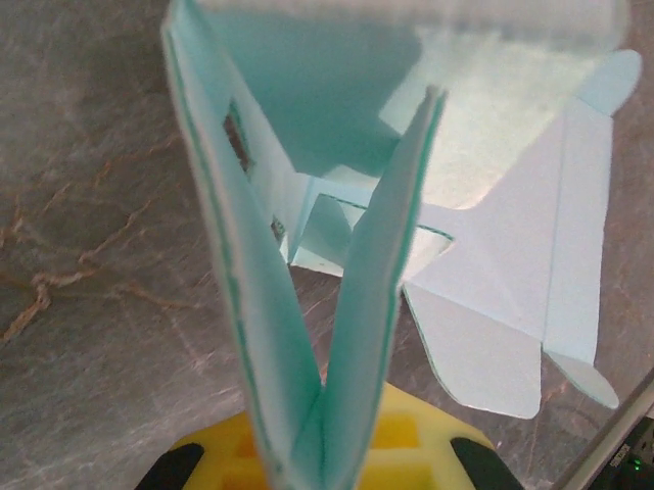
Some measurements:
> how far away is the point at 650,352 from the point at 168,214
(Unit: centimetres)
57.6 cm or so.
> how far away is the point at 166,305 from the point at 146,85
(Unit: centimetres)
6.9 cm or so.
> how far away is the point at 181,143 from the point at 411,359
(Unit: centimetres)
15.0 cm or so.
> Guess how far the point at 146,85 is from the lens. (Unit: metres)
It's roughly 0.121 m from the lens.
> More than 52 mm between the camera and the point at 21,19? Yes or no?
yes
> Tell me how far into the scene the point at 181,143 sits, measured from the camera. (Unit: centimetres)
The point at 181,143 sits about 12.8 cm away.
